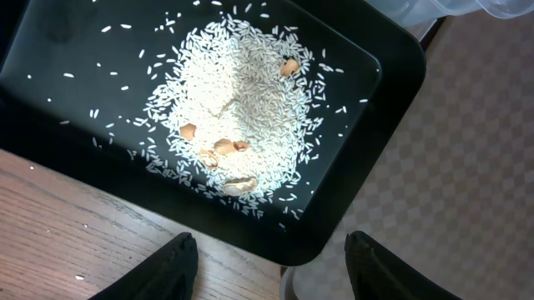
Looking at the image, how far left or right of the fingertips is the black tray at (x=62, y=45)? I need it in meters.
That's 0.144 meters left.
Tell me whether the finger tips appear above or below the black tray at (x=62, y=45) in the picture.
The finger tips appear below the black tray at (x=62, y=45) in the picture.
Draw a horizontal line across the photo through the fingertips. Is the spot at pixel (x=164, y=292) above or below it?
The spot at pixel (x=164, y=292) appears below the fingertips in the photo.
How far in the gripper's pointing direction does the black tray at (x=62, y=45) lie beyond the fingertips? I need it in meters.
0.129 meters.
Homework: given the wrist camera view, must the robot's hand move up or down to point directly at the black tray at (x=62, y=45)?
Shift up, then it points at the black tray at (x=62, y=45).
